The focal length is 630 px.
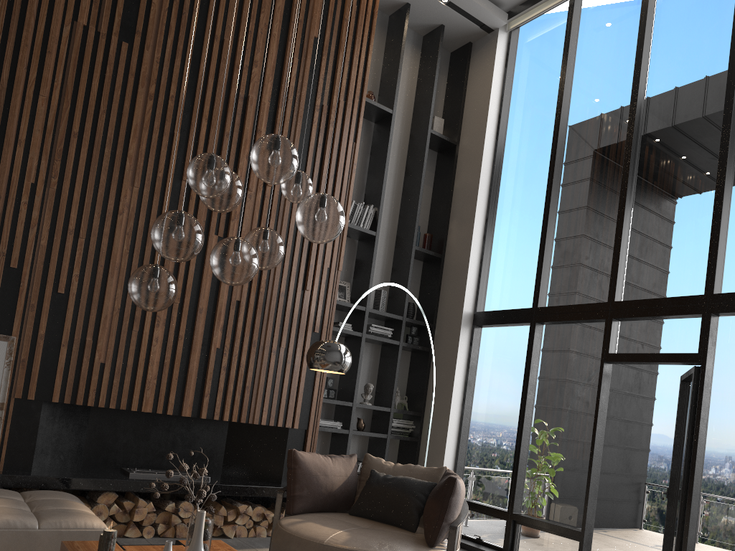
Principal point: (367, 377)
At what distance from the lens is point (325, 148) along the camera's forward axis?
614 centimetres

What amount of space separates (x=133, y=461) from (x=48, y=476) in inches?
38.7

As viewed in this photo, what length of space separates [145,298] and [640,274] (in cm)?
429

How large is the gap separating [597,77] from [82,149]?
4826mm

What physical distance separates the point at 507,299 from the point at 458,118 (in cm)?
233

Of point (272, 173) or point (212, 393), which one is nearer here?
point (272, 173)

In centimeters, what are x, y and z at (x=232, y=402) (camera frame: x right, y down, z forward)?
(-122, 23, 568)

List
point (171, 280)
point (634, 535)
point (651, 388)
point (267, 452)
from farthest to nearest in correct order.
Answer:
point (651, 388) > point (634, 535) > point (267, 452) > point (171, 280)

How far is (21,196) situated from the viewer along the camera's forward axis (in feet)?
15.3

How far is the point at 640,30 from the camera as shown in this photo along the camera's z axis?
5748 mm

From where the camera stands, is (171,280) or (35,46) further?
(35,46)

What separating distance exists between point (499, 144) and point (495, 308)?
74.3 inches

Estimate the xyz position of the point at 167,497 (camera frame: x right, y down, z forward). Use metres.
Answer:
(-1.82, 1.09, 5.73)

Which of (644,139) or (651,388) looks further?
(651,388)

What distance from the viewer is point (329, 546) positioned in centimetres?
409

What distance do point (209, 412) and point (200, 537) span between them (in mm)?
3086

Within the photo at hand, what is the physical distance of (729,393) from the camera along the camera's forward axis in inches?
188

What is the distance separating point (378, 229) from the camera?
673 cm

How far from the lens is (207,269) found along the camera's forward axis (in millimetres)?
5477

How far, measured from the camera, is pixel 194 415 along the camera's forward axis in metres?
5.49

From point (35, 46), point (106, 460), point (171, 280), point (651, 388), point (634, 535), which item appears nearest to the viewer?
point (171, 280)

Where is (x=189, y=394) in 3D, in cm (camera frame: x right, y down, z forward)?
(-154, 15, 542)

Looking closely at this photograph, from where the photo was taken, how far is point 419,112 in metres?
7.27
